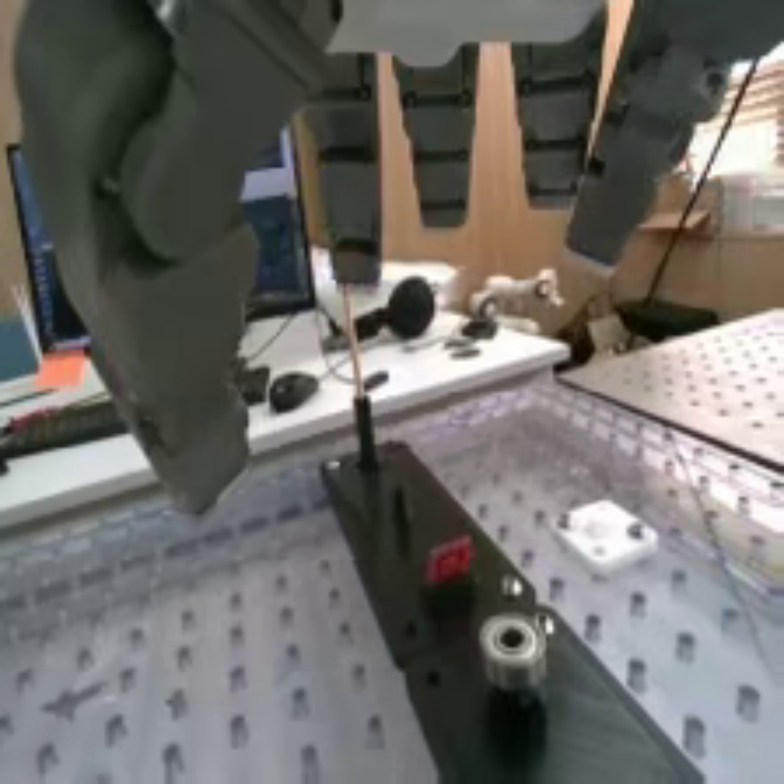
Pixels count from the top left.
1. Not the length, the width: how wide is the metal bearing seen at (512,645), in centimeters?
Maybe 2.0 cm.
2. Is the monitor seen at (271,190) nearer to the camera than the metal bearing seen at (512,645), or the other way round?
The metal bearing is nearer the lens.
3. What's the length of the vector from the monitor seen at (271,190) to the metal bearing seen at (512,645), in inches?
Somewhere around 37.6 in.
